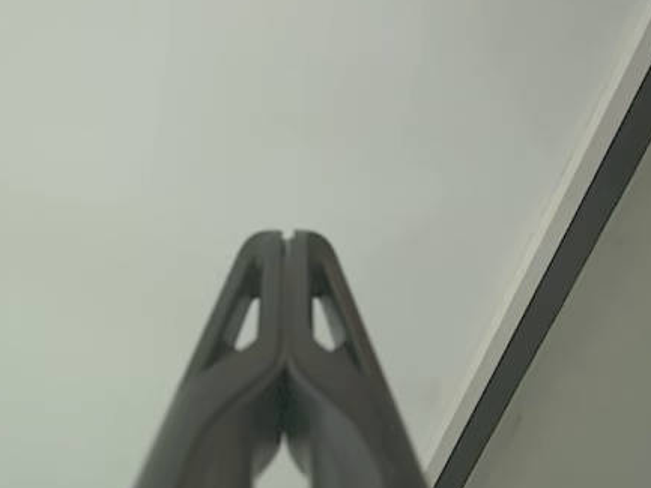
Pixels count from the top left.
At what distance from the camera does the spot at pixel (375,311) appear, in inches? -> 30.7 inches
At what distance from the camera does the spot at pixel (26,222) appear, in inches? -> 26.6 inches
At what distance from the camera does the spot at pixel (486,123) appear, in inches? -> 27.2 inches
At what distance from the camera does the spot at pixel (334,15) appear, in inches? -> 24.5 inches
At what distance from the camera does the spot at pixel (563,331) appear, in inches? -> 33.3 inches
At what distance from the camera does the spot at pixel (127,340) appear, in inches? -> 29.8 inches
